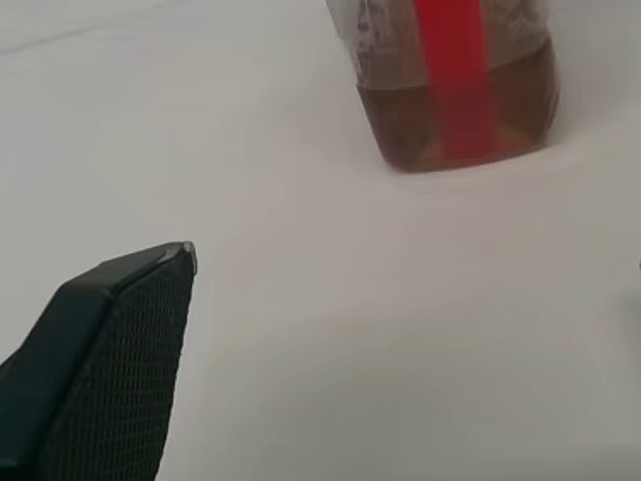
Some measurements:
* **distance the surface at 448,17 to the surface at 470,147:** 3.1 centimetres.
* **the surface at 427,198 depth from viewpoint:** 15.0 centimetres.
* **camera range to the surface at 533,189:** 14.2 centimetres.
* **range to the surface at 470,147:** 15.3 centimetres.
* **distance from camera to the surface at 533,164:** 14.7 centimetres.
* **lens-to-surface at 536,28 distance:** 13.9 centimetres.
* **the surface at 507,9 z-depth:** 13.5 centimetres.
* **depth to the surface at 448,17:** 13.5 centimetres.
